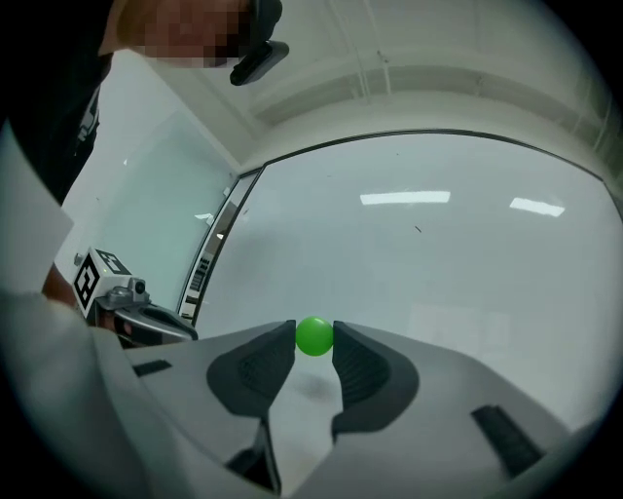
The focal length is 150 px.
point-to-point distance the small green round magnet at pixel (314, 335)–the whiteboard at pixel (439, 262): 6.3 inches
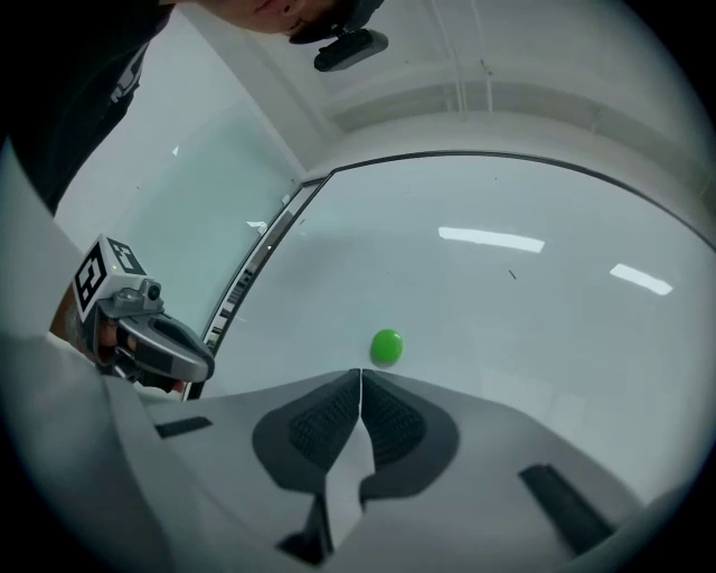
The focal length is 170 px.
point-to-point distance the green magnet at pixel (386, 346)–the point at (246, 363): 9.4 inches
